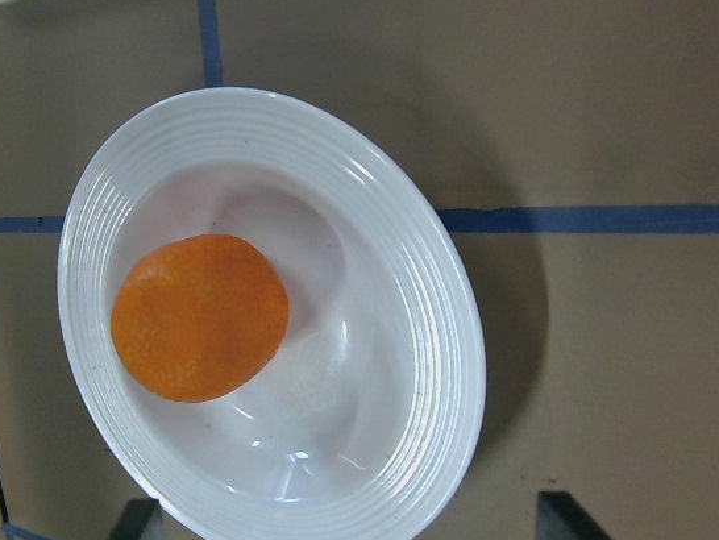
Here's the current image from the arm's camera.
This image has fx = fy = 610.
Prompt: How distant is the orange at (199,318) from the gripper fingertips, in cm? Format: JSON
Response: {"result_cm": 10}

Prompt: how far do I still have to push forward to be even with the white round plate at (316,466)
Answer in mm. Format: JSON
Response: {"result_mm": 130}

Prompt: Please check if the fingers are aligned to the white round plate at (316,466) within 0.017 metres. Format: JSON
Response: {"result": false}

